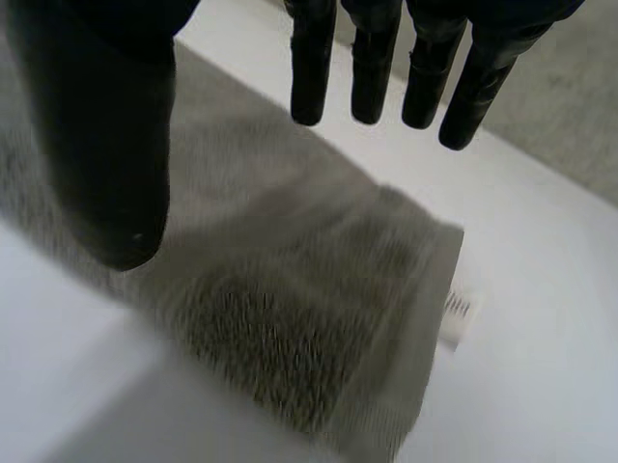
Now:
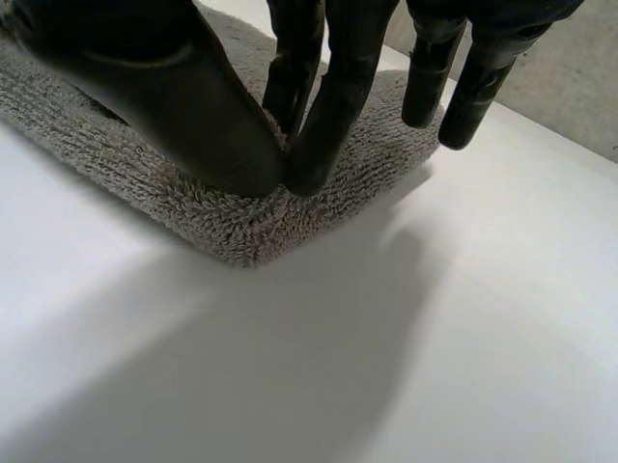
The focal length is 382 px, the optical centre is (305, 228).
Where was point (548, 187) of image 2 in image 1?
[433, 165]
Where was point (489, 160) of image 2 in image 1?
[379, 140]
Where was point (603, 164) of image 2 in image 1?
[493, 143]
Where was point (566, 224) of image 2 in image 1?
[440, 200]
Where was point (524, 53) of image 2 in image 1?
hidden
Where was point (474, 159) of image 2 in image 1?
[364, 139]
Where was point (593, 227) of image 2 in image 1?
[467, 202]
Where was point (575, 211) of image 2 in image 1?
[453, 188]
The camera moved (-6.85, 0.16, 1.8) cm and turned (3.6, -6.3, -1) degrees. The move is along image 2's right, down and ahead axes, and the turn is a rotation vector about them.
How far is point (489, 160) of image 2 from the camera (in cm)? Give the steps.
In image 1: (379, 140)
Lens distortion: small
Without the rotation = (379, 140) rotated by (-3.6, 6.3, 1) degrees = (424, 165)
Shift in x = 424 - 489 = -65 px
Pixels from centre = 424 - 305 = 119 px
Depth = (focal length × move right - pixels from centre × move ahead) / shift = (382 × (-6.85) - 119 × 1.8) / (-65) = (-2616.7 - 214.2) / (-65) = -2830.9 / (-65) = 43.6 cm
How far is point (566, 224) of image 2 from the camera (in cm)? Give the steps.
In image 1: (440, 200)
Lens distortion: small
Without the rotation = (440, 200) rotated by (-3.6, 6.3, 1) degrees = (489, 226)
Shift in x = 489 - 566 = -77 px
Pixels from centre = 489 - 305 = 184 px
Depth = (focal length × move right - pixels from centre × move ahead) / shift = (382 × (-6.85) - 184 × 1.8) / (-77) = (-2616.7 - 331.2) / (-77) = -2947.9 / (-77) = 38.3 cm
